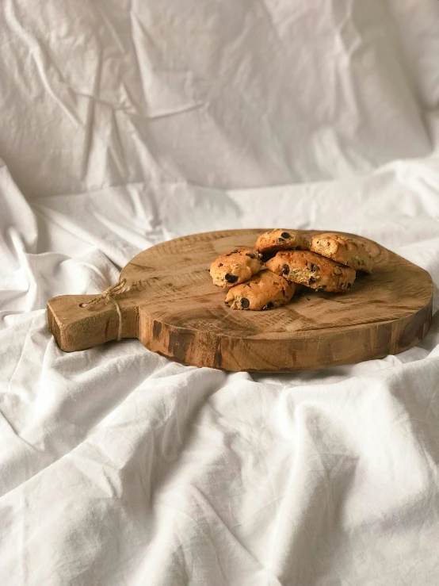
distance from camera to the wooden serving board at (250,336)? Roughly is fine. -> 95 centimetres
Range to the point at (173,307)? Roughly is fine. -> 100 centimetres
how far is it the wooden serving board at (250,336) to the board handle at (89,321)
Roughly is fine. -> 14 centimetres
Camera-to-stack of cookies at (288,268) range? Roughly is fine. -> 100 centimetres
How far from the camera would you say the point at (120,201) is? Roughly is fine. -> 130 centimetres
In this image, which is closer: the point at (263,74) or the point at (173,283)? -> the point at (173,283)
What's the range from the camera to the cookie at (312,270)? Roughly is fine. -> 100 centimetres
